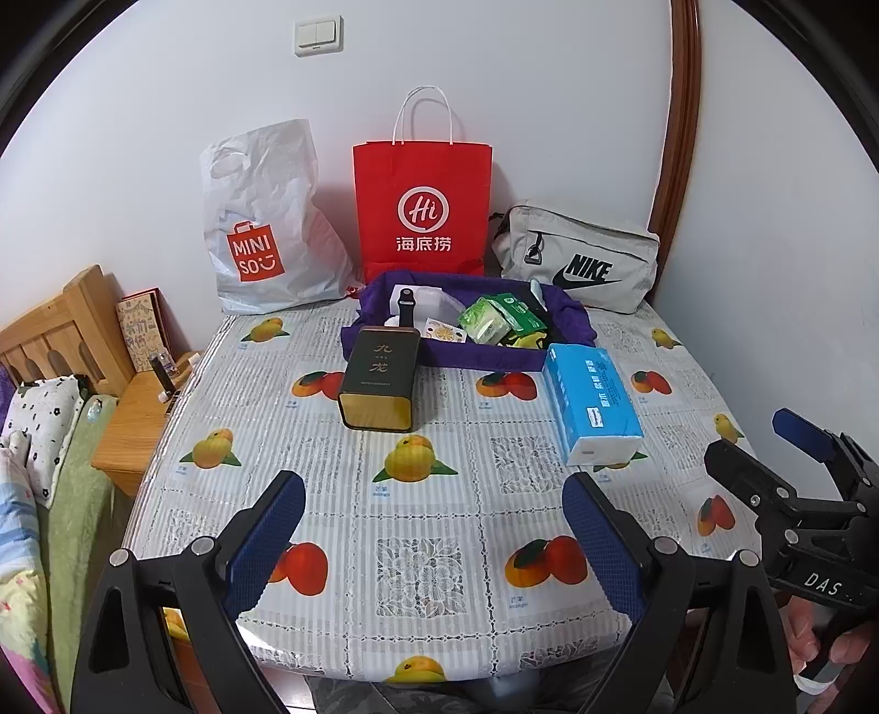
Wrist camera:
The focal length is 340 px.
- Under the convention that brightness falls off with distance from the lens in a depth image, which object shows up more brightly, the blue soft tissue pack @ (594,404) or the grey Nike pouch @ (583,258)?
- the blue soft tissue pack
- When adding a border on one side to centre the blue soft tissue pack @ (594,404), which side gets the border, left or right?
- right
